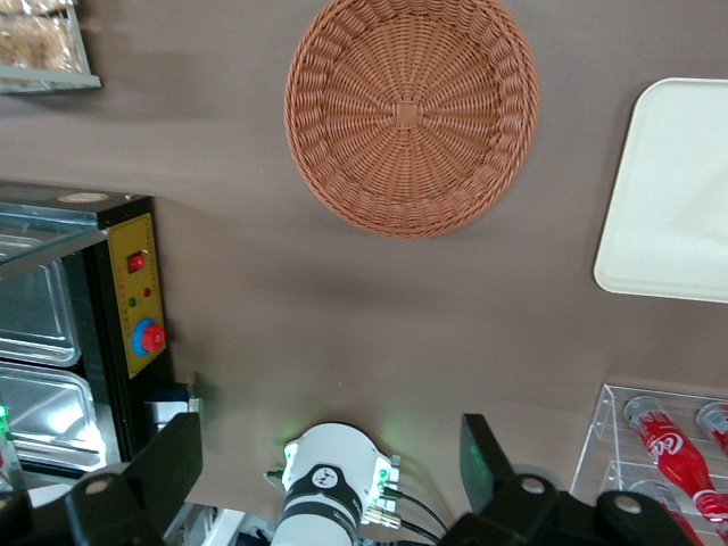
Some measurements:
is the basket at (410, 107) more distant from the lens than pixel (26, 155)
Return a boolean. false
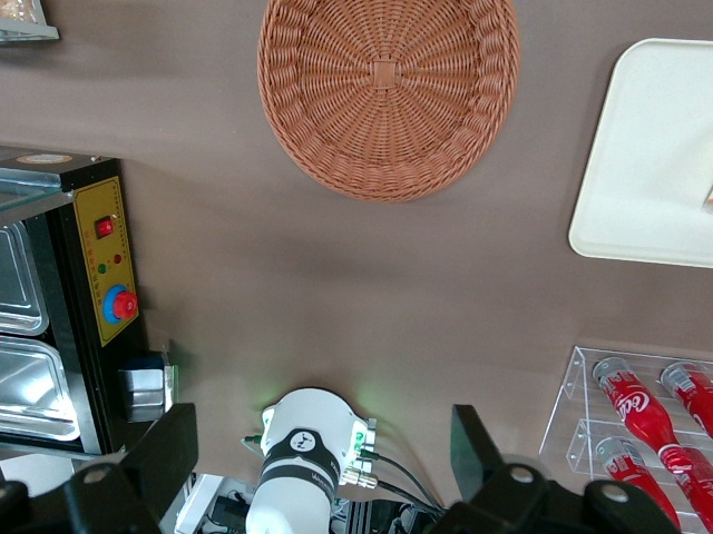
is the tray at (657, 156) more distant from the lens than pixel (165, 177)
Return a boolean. false
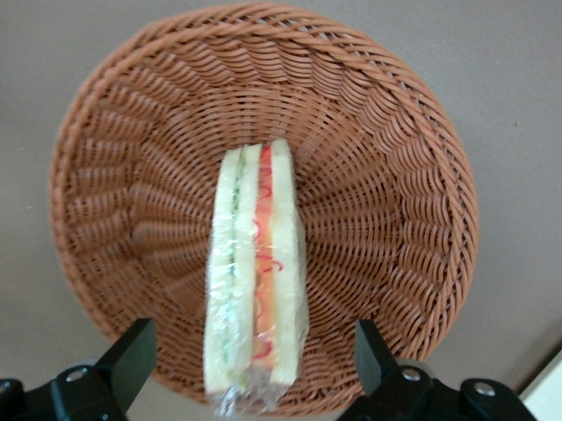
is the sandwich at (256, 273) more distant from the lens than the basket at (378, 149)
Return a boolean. false
